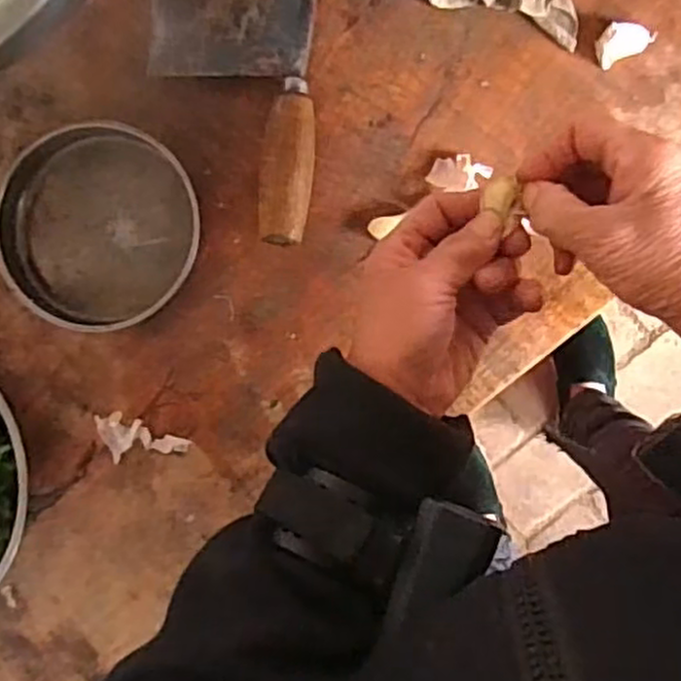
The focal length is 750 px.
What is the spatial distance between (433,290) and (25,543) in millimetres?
339

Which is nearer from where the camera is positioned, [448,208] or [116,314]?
[448,208]

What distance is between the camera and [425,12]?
46.0 centimetres

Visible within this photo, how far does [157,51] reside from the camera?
48.3 cm

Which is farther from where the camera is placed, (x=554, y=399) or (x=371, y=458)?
(x=554, y=399)

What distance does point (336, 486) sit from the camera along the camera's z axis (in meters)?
0.316

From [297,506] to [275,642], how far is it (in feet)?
0.174

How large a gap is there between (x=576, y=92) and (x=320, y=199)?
0.569 feet

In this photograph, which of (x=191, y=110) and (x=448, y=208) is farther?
(x=191, y=110)

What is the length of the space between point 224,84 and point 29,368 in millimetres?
226

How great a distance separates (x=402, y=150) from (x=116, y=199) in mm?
188

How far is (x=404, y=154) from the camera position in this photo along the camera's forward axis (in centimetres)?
46.8

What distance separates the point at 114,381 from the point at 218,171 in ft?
0.501

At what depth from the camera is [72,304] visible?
1.650 feet

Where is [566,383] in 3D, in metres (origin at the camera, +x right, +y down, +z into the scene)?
(0.341, 0.064, 1.099)

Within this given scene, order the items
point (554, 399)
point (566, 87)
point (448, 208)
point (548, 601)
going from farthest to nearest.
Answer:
point (554, 399) → point (566, 87) → point (448, 208) → point (548, 601)

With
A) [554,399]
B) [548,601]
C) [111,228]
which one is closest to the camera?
[548,601]

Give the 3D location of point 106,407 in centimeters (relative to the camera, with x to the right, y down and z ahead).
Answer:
(-15.2, 4.3, 50.4)

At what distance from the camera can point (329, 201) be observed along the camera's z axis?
1.554ft

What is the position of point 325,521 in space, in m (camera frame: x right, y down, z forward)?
(-0.005, 0.074, 0.309)

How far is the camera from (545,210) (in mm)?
324

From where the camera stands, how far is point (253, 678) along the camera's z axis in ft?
0.913

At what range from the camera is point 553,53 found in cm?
44.9
